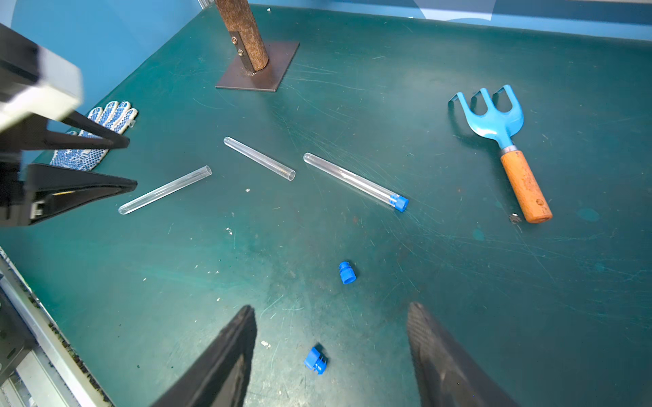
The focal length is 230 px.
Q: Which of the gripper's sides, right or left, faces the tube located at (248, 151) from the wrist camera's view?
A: left
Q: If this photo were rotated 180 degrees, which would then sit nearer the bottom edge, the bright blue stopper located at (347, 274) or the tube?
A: the tube
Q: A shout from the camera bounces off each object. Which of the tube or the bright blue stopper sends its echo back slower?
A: the tube
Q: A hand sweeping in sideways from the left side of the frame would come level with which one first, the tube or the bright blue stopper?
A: the tube
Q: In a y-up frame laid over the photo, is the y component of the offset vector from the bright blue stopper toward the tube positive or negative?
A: positive
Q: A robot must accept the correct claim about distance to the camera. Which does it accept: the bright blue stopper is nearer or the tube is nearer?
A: the bright blue stopper is nearer
